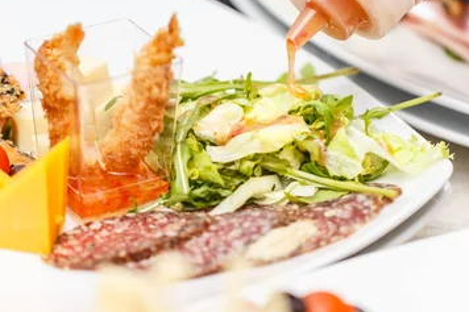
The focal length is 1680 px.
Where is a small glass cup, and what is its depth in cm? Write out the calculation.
Location: (96, 117)
Opposite edges: (86, 28), (107, 215)
Apparent span = √((107 - 86)² + (215 - 28)²) = 188 px
Actual span ≈ 7.3 cm
Distance = focal length × actual span / apparent span = 1680 × 7.3 / 188 = 65.2 cm
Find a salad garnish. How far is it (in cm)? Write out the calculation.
Location: (281, 144)
Opposite edges: (154, 146), (444, 144)
Apparent span = √((444 - 154)² + (146 - 144)²) = 290 px
Actual span ≈ 11.5 cm
Distance = focal length × actual span / apparent span = 1680 × 11.5 / 290 = 66.6 cm
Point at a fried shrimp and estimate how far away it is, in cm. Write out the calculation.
Location: (141, 103)
Opposite edges: (115, 171), (174, 16)
Apparent span = √((174 - 115)² + (171 - 16)²) = 166 px
Actual span ≈ 6.4 cm
Distance = focal length × actual span / apparent span = 1680 × 6.4 / 166 = 64.8 cm
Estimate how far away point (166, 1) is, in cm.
83.8
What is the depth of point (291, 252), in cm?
60.4
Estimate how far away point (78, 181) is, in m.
0.650
